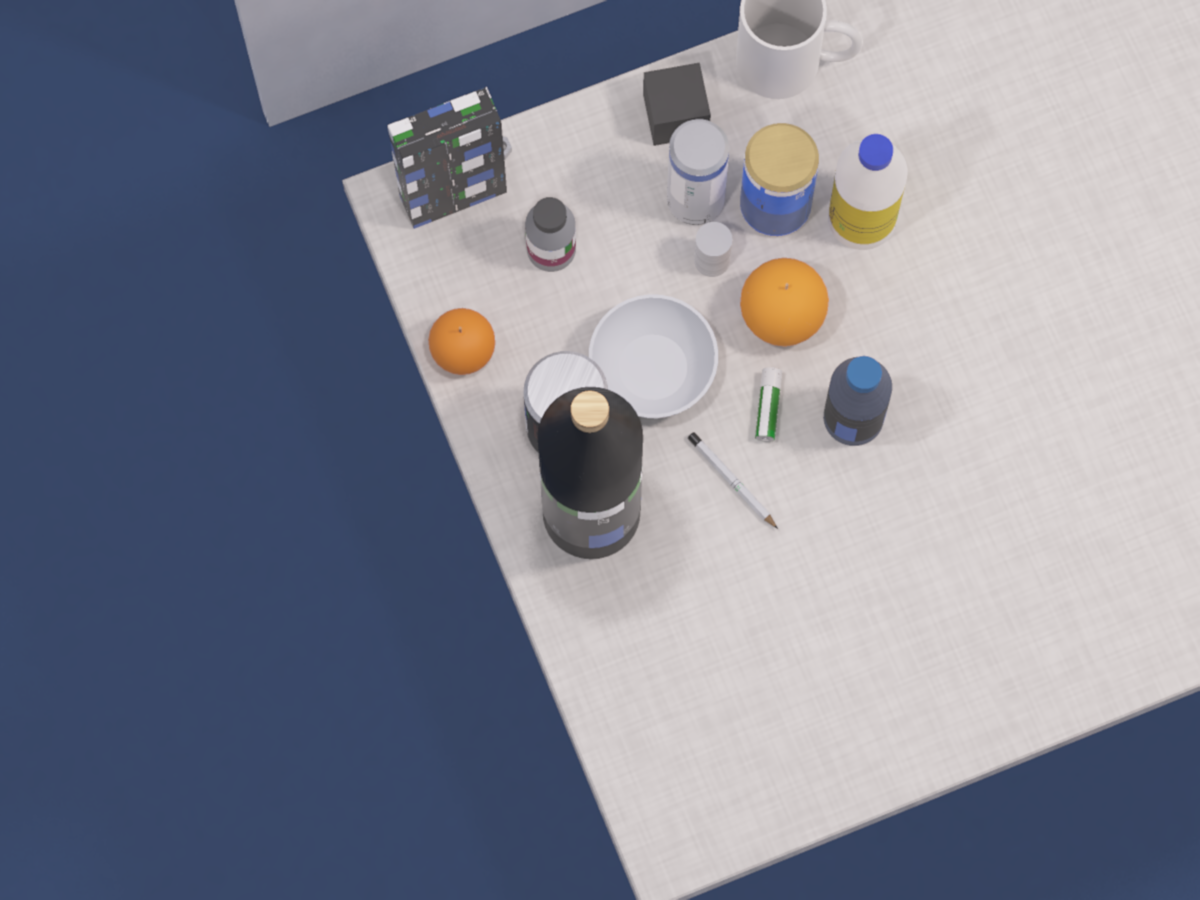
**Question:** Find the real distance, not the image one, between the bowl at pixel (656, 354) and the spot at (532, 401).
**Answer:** About 0.17 metres, straight-line.

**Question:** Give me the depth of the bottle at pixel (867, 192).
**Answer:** The depth is 2.94 metres.

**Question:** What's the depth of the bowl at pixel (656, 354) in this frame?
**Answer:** Somewhere near 3.03 metres.

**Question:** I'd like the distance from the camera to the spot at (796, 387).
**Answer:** About 3.03 metres from the camera.

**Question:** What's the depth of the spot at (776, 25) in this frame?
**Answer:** Roughly 3.12 metres.

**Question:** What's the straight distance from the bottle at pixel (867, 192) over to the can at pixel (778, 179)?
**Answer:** Looks like 0.08 metres.

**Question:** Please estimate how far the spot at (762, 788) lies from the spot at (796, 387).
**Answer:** Just about 0.37 metres.

